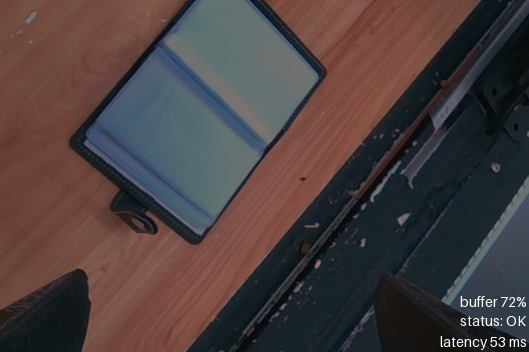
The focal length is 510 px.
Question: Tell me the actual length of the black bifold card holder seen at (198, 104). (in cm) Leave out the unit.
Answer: 16.2

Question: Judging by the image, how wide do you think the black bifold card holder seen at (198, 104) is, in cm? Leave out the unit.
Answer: 9.9

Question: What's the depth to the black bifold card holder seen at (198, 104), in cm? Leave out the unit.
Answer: 31.8

